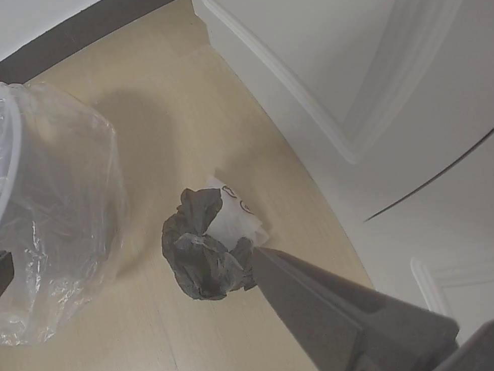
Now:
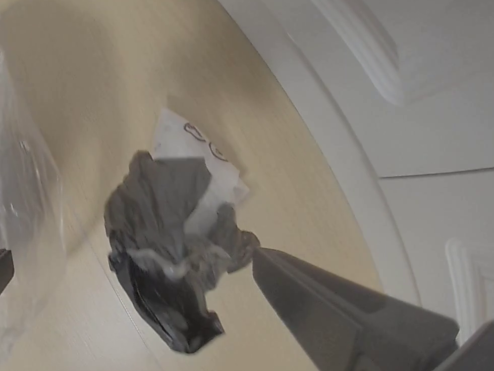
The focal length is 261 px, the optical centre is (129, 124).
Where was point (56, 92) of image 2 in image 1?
[134, 161]
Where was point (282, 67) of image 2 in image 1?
[299, 148]
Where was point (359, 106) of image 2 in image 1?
[338, 169]
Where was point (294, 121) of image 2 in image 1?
[312, 190]
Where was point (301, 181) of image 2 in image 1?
[316, 237]
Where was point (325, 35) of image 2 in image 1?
[310, 123]
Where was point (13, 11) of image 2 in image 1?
[106, 99]
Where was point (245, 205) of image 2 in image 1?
hidden
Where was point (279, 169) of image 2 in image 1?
[298, 227]
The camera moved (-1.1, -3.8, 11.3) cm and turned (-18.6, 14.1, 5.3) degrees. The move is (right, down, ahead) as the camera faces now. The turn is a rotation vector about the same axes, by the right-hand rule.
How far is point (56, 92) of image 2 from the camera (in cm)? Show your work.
Same point in image 1: (134, 161)
Lens distortion: small
Corrected for the turn = (134, 161) rotated by (18.6, -14.1, -5.3) degrees = (68, 77)
Parallax in y = 77 − 92 = -15 px
Pixels from centre = 77 − 124 = -47 px
Depth = (focal length × move down − pixels from centre × move ahead) ÷ parallax = (261 × (-3.8) − (-47) × 11.3) ÷ (-15) = (-991.8 − (-531.1)) ÷ (-15) = -460.7 ÷ (-15) = 30.7 cm
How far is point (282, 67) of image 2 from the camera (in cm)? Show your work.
Same point in image 1: (299, 148)
Lens distortion: too large to triangulate
Depth ≈ 23.5 cm
